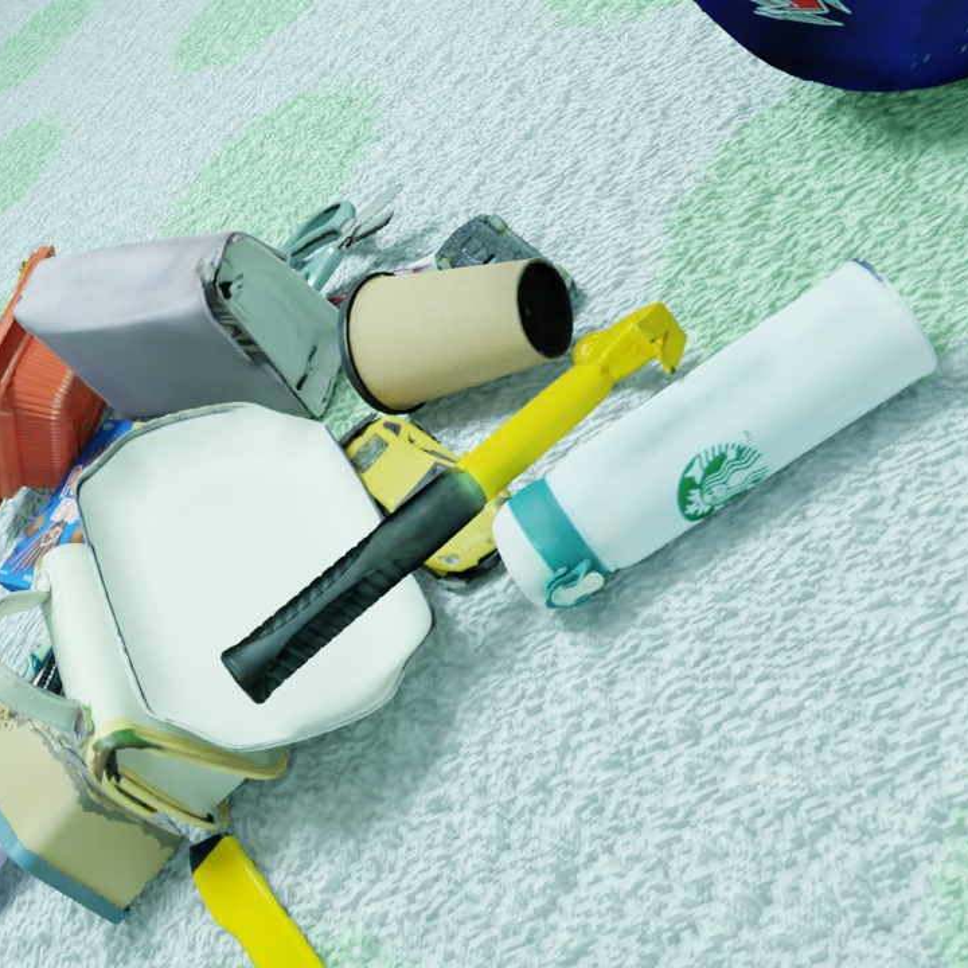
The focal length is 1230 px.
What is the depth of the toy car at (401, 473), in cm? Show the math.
Edges: (371, 415), (486, 575)
Actual size across the line of sight ≈ 11.6 cm
Size in pixels = √((486 − 371)² + (575 − 415)²) = 197 px
Distance from the camera = focal length × actual size ÷ size in pixels = 1230 × 11.6 ÷ 197 = 72.4 cm
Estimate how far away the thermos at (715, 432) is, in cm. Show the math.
Edges: (505, 569), (908, 306)
Actual size across the line of sight ≈ 23.8 cm
Size in pixels = √((908 − 505)² + (569 − 306)²) = 481 px
Distance from the camera = focal length × actual size ÷ size in pixels = 1230 × 23.8 ÷ 481 = 60.9 cm
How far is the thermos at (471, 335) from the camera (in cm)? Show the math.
Edges: (341, 347), (573, 326)
Actual size across the line of sight ≈ 14.3 cm
Size in pixels = √((573 − 341)² + (347 − 326)²) = 233 px
Distance from the camera = focal length × actual size ÷ size in pixels = 1230 × 14.3 ÷ 233 = 75.5 cm
